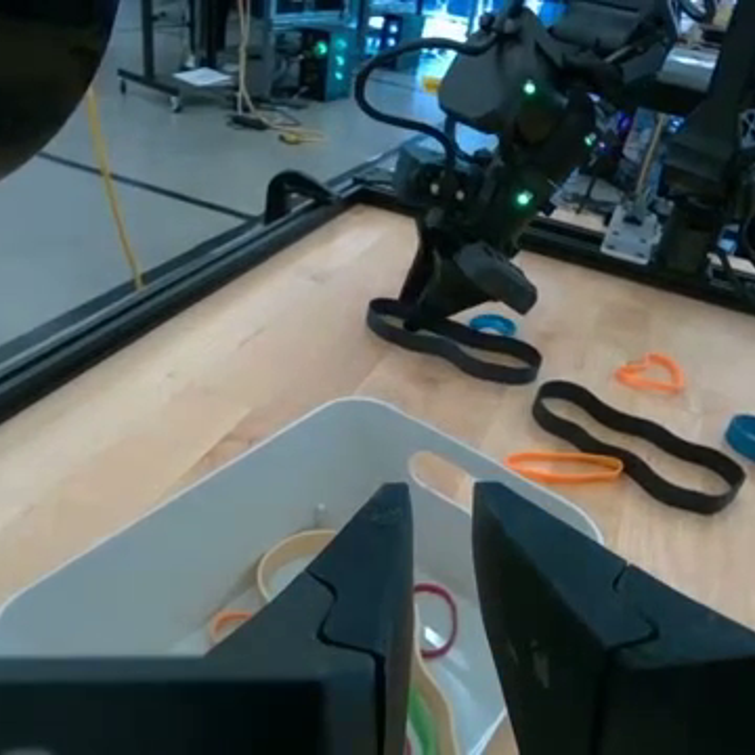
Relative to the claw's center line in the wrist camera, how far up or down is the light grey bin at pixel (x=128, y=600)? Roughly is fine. Down by 107 mm.
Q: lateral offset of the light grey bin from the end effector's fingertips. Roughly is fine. Left by 102 mm.
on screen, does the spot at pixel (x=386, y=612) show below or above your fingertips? Below.
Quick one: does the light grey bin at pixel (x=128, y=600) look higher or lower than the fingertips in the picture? Lower.
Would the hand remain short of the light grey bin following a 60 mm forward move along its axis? Yes.
